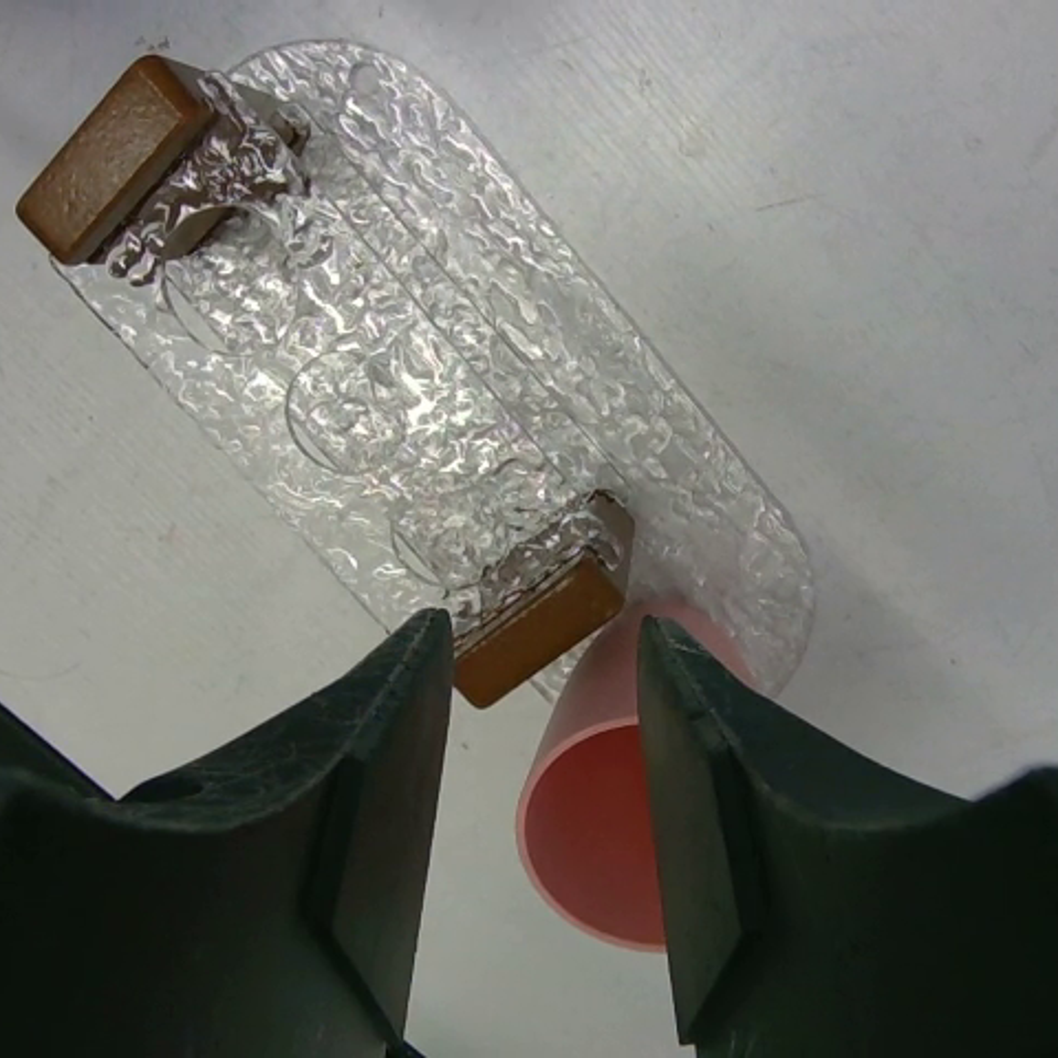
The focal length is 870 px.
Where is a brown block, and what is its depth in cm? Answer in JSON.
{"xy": [153, 115], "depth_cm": 21.7}
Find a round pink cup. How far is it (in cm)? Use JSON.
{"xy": [585, 805], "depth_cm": 27.2}
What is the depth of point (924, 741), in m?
0.338
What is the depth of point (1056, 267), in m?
0.278
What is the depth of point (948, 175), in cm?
27.3
